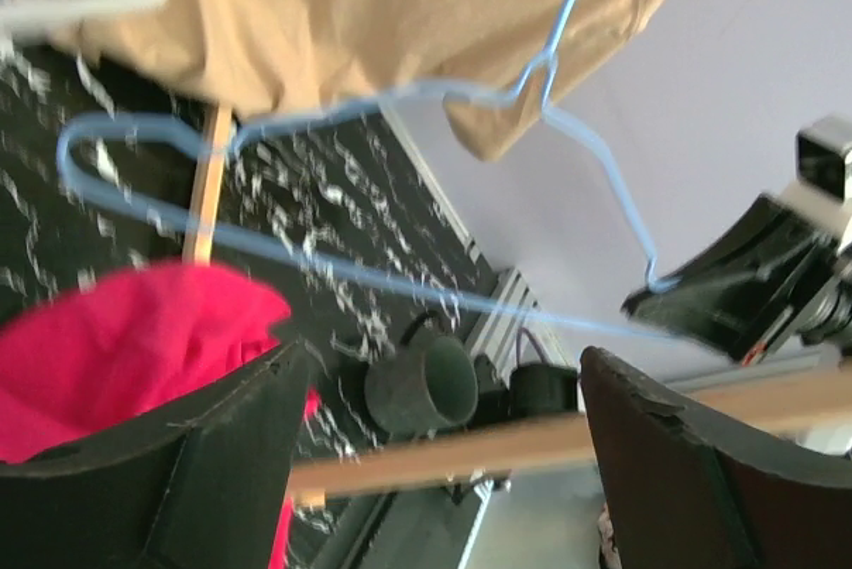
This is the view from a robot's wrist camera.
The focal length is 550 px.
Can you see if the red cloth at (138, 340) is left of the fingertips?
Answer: Yep
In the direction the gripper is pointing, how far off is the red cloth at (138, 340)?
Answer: The red cloth at (138, 340) is 0.103 m ahead.
